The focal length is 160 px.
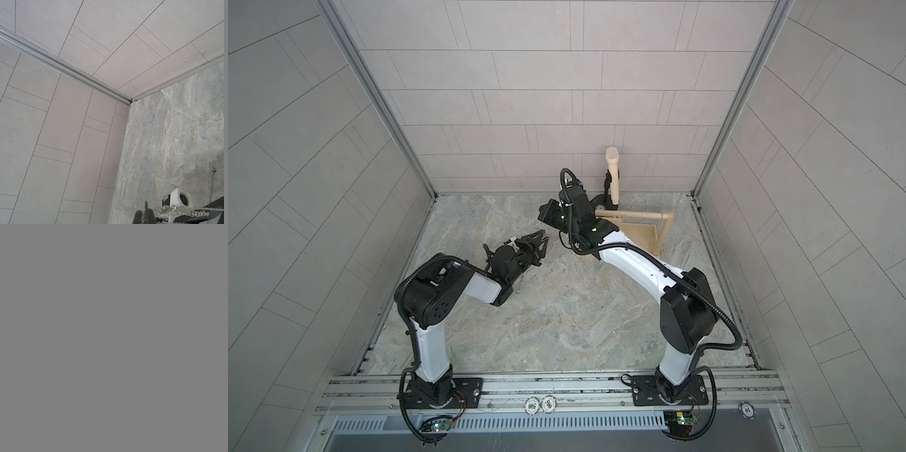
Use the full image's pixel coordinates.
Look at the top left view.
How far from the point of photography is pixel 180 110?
0.448 metres

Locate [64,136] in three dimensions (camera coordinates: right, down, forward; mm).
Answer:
(-171, 89, 650)

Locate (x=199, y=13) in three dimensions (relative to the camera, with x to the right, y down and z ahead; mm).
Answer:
(193, -201, 336)

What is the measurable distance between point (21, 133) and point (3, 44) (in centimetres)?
28.3

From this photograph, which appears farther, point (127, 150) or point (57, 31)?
point (127, 150)

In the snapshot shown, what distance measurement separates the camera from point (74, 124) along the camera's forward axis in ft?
2.207

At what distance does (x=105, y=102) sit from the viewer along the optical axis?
743 mm

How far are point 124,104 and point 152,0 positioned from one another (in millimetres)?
469

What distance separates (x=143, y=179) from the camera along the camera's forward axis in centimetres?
49.6

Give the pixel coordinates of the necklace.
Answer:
(196, 212)

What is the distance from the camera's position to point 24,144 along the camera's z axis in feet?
1.955

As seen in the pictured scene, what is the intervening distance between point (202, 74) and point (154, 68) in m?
0.165

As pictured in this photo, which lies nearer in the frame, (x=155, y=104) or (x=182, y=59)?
(x=182, y=59)

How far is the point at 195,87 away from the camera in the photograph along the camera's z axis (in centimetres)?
42.5

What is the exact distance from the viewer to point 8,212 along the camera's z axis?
1.765 feet

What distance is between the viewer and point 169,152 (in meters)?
0.435

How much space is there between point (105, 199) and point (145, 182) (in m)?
0.256

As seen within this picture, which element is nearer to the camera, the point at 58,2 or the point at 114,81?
the point at 58,2
